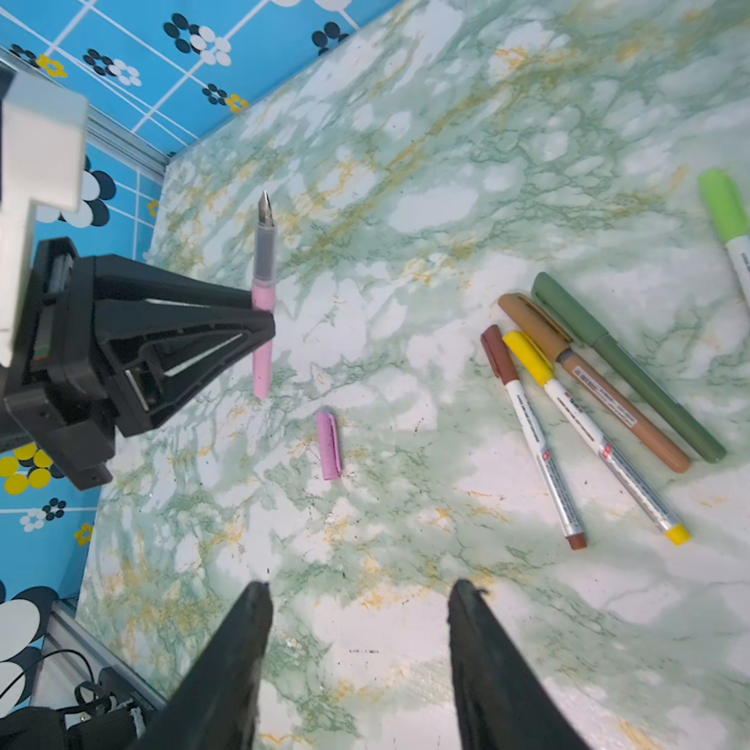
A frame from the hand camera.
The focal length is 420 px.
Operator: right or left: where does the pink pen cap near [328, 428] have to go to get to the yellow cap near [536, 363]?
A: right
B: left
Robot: A
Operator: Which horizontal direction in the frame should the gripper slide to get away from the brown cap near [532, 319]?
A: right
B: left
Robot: B
